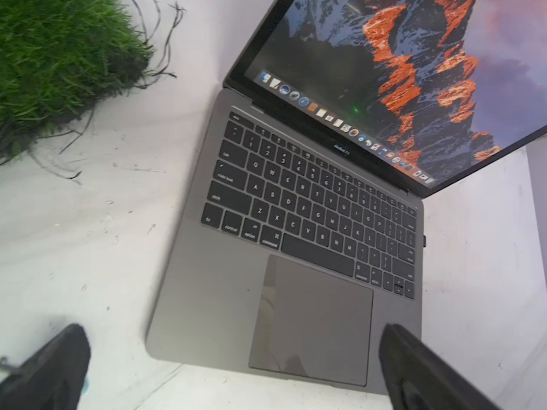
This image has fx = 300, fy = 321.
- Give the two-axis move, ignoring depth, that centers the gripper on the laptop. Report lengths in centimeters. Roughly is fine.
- 16cm right, 7cm up
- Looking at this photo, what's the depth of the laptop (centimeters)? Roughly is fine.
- 23cm
